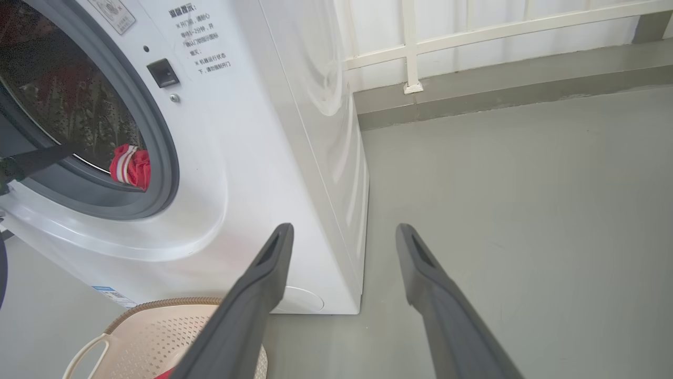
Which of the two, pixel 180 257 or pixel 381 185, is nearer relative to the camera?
pixel 180 257

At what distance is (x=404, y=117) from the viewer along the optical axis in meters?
0.89

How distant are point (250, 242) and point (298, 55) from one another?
23.7cm

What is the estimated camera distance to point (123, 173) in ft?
1.32

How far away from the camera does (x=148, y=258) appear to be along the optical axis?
41.6cm

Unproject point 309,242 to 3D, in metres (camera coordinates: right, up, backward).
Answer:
(-0.034, -0.067, -0.327)

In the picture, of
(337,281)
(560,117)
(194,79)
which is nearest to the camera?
(194,79)

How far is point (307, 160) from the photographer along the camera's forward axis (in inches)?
10.76

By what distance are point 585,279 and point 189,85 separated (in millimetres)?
616

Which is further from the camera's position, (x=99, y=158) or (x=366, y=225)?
(x=366, y=225)

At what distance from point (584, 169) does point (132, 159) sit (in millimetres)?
917

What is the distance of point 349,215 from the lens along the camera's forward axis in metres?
0.44

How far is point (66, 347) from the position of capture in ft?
1.87

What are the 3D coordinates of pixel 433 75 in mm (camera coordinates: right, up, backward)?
(363, 430, -959)

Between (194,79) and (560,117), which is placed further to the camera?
(560,117)

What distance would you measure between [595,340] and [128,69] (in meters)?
0.65

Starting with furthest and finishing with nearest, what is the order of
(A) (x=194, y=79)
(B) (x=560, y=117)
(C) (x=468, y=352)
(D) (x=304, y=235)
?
(B) (x=560, y=117)
(D) (x=304, y=235)
(A) (x=194, y=79)
(C) (x=468, y=352)

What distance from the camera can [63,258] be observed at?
45.5 cm

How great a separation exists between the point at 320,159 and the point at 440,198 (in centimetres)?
41.8

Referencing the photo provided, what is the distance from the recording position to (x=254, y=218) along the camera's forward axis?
0.31 meters

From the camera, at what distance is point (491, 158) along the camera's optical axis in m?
0.68

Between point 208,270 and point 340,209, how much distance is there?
236 mm

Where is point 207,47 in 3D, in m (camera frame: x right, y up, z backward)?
(-0.095, 0.105, -0.187)
